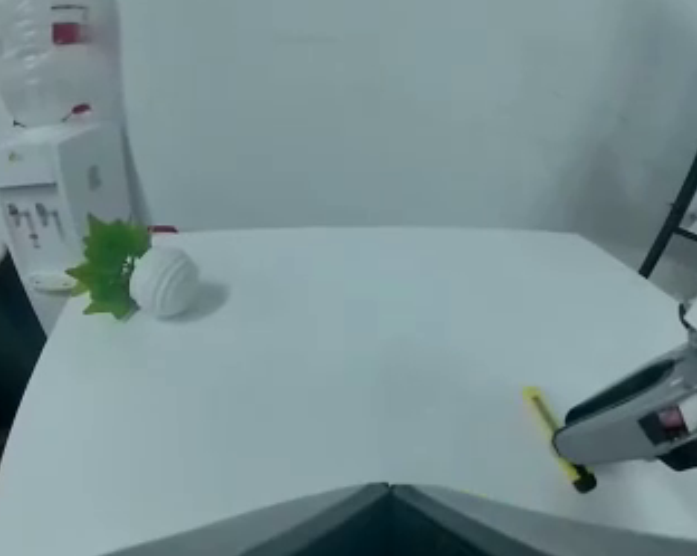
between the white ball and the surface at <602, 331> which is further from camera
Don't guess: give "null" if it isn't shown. The surface at <602, 331>.
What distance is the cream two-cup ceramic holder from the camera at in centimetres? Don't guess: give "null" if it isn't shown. null
